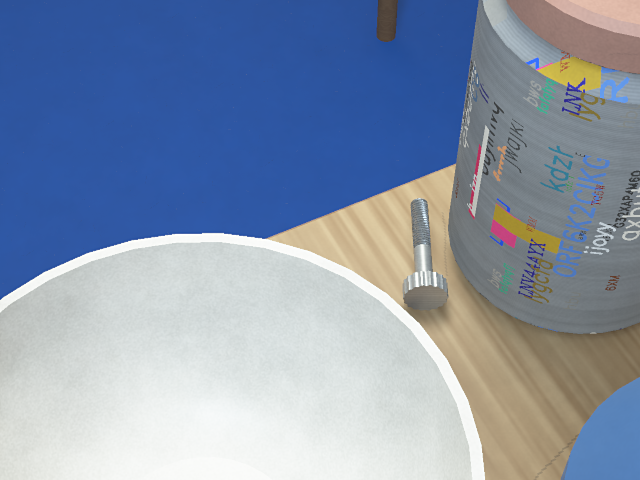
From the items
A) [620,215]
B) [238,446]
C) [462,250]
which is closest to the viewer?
[620,215]

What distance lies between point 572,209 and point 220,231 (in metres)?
1.12

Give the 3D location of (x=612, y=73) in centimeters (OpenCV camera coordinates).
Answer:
(7.0, -4.0, 26.8)

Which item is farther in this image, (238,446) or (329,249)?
(329,249)

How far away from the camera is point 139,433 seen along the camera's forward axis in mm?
326

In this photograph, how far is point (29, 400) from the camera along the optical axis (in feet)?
1.02

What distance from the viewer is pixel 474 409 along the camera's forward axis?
1.111ft

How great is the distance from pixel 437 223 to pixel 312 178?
1.08 meters

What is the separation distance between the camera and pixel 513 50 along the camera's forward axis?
28.0cm

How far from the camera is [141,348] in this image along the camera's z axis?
12.78 inches

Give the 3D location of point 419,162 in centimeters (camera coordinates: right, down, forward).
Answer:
(13.1, -10.2, 147.4)

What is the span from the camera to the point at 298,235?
380mm

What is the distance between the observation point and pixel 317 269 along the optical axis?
0.31m

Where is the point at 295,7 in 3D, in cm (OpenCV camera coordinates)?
(-3.6, -34.6, 166.2)

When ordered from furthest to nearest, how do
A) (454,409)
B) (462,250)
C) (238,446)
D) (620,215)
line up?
(462,250)
(238,446)
(620,215)
(454,409)

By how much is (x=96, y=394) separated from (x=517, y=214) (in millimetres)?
131

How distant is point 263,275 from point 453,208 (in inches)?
2.98

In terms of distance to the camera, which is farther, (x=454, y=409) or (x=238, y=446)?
(x=238, y=446)

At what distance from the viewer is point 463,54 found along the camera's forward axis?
1599 mm

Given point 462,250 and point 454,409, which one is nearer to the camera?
point 454,409

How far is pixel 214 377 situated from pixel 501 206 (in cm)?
9.8

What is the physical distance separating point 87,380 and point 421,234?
11.8cm

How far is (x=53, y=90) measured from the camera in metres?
1.56
